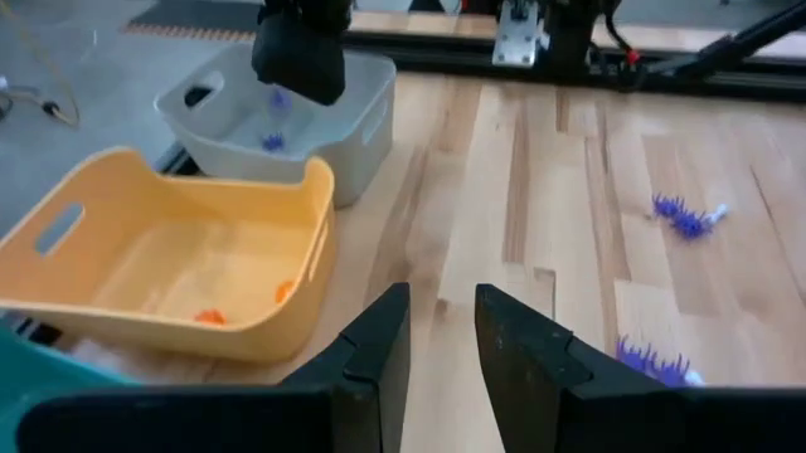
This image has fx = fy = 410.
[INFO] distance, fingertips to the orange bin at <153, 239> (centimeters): 33
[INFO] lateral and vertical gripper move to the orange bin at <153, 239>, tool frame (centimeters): 23 left, then 7 down
